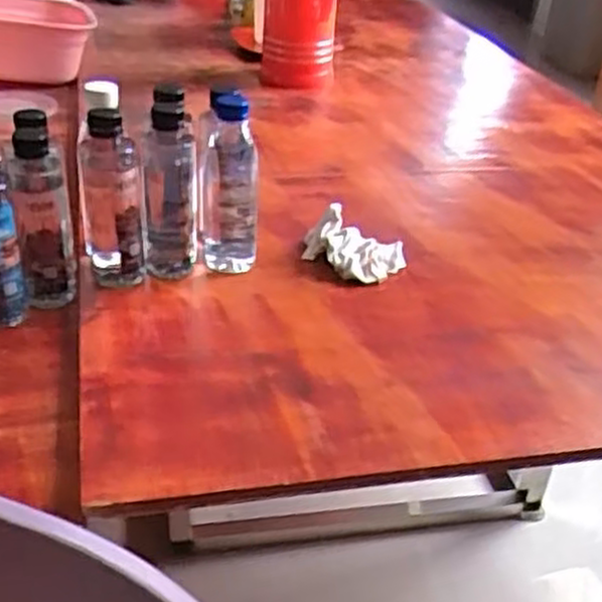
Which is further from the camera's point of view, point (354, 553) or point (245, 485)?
point (354, 553)

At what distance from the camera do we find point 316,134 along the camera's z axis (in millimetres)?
1268

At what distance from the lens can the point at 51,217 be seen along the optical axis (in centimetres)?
78.1

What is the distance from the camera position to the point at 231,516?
3.883 ft

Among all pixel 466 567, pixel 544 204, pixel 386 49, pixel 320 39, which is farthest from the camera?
pixel 386 49

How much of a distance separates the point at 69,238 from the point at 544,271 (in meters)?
0.55

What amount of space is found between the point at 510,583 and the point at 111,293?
772 mm

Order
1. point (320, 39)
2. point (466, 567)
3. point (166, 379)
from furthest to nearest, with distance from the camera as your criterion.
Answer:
1. point (320, 39)
2. point (466, 567)
3. point (166, 379)

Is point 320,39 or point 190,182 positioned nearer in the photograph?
point 190,182

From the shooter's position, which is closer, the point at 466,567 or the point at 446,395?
the point at 446,395

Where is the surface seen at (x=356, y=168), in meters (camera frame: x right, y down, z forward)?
(0.081, -0.191, 1.150)

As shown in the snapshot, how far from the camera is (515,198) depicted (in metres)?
1.08

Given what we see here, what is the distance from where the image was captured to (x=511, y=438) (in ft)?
2.16

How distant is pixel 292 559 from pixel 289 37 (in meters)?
0.97

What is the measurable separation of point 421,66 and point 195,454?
48.34 inches

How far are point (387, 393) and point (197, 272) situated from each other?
280 millimetres

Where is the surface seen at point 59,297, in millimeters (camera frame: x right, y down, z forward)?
(-250, -3, 826)

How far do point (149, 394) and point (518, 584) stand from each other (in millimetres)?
775

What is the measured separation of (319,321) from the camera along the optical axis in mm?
805

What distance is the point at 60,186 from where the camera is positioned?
801 mm

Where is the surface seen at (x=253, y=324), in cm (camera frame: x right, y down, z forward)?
(-4.7, 2.4, 78.6)

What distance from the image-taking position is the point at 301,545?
47.77 inches

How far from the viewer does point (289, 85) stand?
1.55 metres
